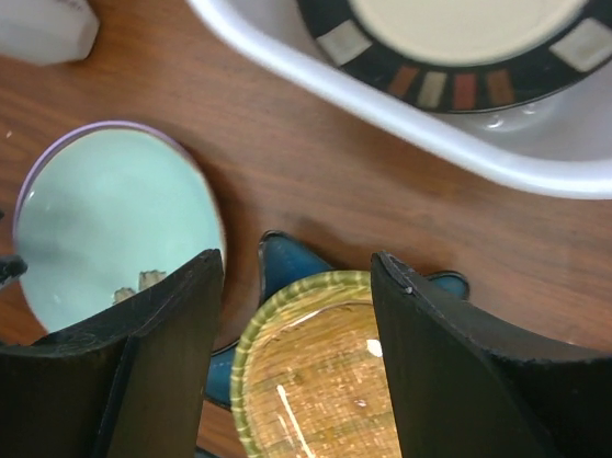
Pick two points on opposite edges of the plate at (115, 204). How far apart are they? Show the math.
True size: about 13.8 cm
Edge pixels: (67, 135), (137, 285)
Size in pixels = sqrt((137 - 67)^2 + (285 - 135)^2) = 166 px
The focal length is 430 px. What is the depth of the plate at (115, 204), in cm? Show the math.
Distance = focal length * true size / size in pixels = 430 * 13.8 / 166 = 35.7 cm
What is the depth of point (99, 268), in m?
0.37
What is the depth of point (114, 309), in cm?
9.3
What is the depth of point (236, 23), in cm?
20.2
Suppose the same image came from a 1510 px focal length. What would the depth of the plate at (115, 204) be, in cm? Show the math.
Distance = focal length * true size / size in pixels = 1510 * 13.8 / 166 = 125.5 cm
